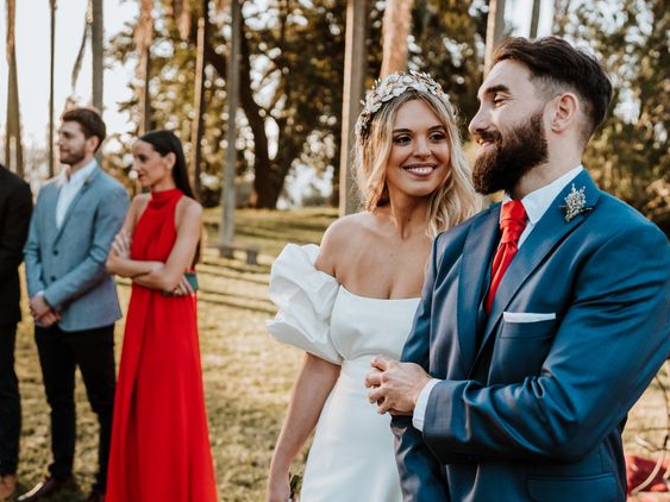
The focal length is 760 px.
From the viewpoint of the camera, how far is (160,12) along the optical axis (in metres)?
25.1

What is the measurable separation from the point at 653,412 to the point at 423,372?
6783mm

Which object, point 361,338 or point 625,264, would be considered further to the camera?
point 361,338

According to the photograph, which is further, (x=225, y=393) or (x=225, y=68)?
(x=225, y=68)

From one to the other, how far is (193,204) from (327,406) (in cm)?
217

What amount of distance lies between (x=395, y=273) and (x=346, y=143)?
252 inches

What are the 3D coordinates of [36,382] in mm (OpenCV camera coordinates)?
(-3100, 1365, 7927)

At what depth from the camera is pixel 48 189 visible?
196 inches

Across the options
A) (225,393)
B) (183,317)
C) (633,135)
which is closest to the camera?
(183,317)

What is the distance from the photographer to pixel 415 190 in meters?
2.58

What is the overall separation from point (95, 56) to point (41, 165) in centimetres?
2901

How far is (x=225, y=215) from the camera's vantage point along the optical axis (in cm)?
1801

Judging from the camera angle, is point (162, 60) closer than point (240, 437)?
No

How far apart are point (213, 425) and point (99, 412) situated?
6.29 ft

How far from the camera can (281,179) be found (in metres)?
34.4

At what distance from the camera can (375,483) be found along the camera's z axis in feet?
8.37

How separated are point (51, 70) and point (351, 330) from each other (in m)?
25.0

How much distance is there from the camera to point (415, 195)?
2.64m

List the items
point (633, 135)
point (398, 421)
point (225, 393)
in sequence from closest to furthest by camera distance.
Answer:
point (398, 421) → point (225, 393) → point (633, 135)

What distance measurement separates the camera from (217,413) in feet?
23.1

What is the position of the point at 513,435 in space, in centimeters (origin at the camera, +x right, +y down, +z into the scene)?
(39, 41, 166)

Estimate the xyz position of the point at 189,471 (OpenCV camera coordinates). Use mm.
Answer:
(-846, 1287, 4436)

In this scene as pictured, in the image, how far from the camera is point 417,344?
2.11 metres
